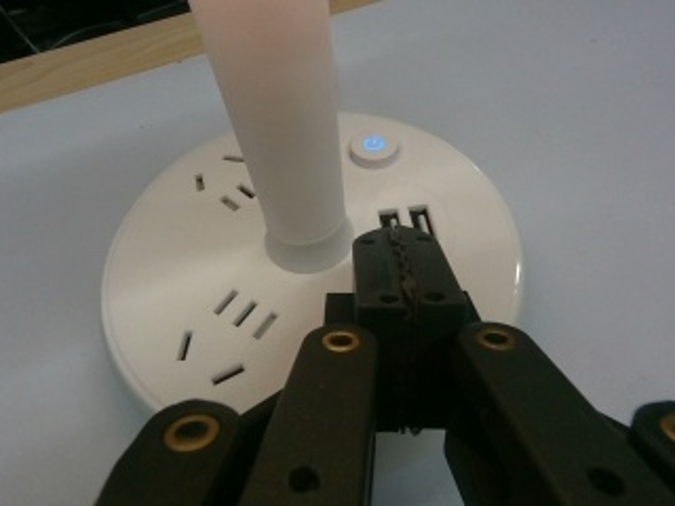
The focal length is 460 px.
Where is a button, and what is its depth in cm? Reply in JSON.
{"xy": [374, 146], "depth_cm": 14.5}
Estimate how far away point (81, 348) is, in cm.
14.5
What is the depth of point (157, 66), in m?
0.268
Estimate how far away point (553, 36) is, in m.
0.237
